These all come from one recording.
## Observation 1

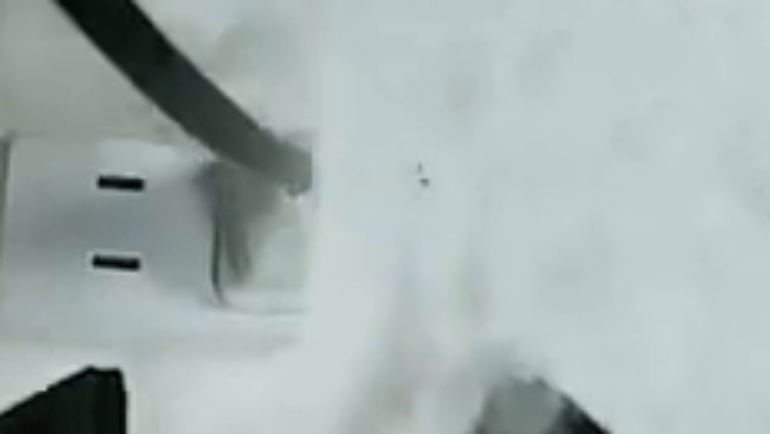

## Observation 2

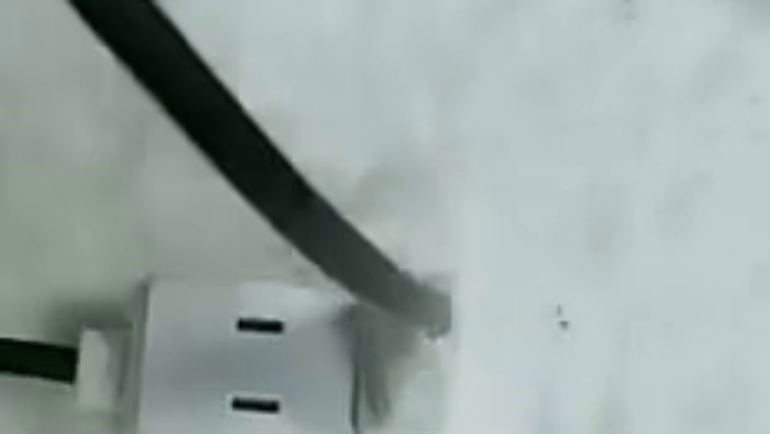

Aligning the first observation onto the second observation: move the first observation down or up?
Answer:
down
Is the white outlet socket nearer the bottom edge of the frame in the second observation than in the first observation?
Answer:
yes
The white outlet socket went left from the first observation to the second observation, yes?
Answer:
no
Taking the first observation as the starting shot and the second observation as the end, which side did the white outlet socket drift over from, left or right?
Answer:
left
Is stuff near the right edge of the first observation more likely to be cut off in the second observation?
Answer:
yes
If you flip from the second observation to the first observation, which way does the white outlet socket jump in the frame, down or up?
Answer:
up
